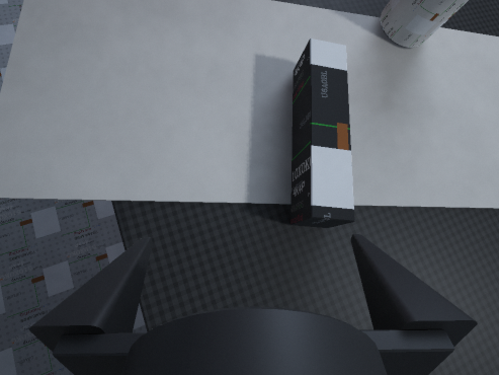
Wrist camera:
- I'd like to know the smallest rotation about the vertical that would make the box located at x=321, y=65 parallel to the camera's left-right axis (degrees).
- 87°
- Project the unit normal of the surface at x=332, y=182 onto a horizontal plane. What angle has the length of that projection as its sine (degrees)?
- 0°
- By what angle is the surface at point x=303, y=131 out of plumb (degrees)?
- 0°
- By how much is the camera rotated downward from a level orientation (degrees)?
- 72°
